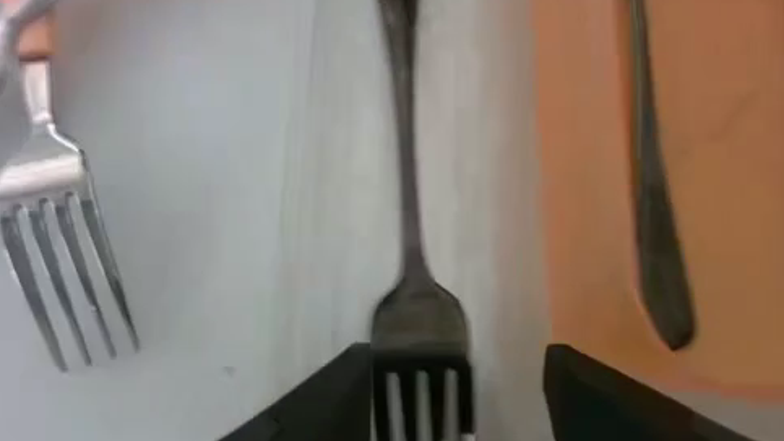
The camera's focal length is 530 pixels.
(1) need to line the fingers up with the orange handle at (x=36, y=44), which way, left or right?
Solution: I'm going with left.
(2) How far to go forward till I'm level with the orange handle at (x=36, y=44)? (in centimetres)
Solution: Something like 7.4 cm.
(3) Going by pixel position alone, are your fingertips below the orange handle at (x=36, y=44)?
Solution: Yep.
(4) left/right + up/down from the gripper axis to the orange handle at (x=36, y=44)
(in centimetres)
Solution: To line the gripper up with the orange handle at (x=36, y=44) in its own frame, it should move 12.4 cm to the left and 6.7 cm up.
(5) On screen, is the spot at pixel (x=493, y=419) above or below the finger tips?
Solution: In the photo, the spot at pixel (x=493, y=419) is below the finger tips.
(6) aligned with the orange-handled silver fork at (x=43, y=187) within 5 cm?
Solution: nope
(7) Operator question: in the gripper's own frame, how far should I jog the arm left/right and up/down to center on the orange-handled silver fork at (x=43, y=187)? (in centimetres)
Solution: Go 11.4 cm to the left and 2.9 cm up.
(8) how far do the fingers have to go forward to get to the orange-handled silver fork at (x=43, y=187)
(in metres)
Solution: 0.049 m.
